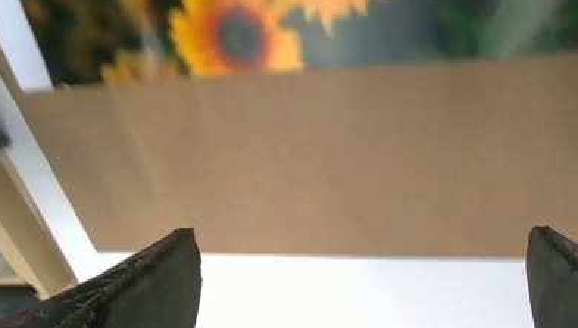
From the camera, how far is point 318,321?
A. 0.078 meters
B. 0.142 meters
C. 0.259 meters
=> C.
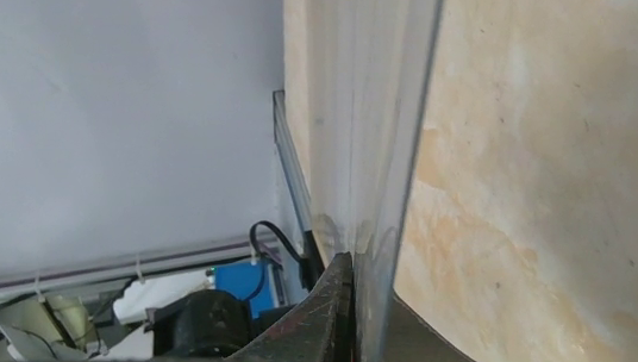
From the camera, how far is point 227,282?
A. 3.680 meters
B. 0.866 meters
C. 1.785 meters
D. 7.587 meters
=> B.
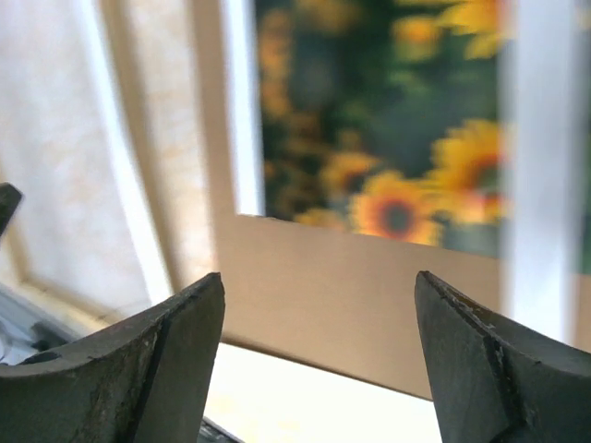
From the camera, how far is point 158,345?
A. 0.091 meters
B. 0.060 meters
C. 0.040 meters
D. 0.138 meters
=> A.
